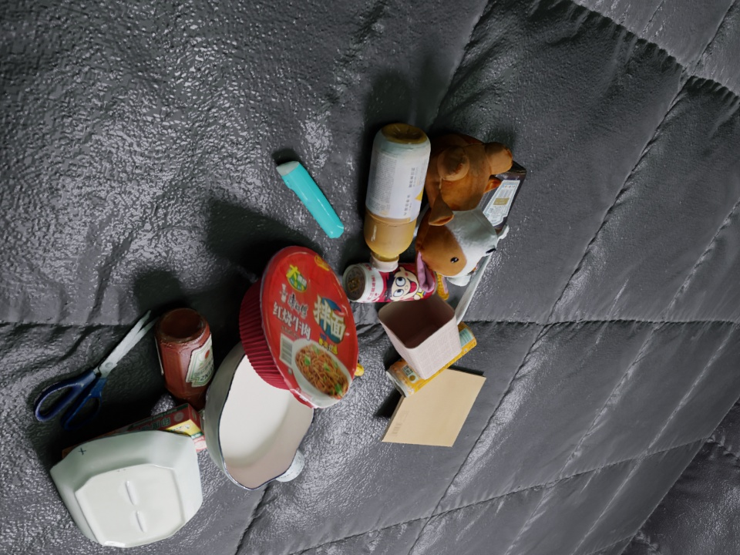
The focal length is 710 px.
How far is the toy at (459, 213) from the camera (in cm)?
90.5
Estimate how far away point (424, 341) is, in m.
1.01
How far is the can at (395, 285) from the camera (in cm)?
96.7
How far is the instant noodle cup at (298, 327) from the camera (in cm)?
84.2
